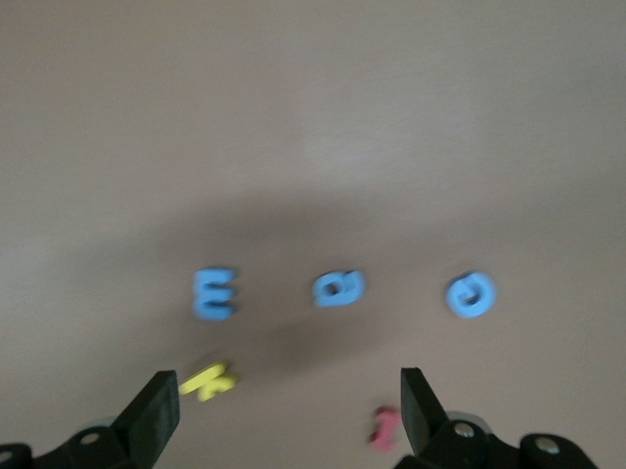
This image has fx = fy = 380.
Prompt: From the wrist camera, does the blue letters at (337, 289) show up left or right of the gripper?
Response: right

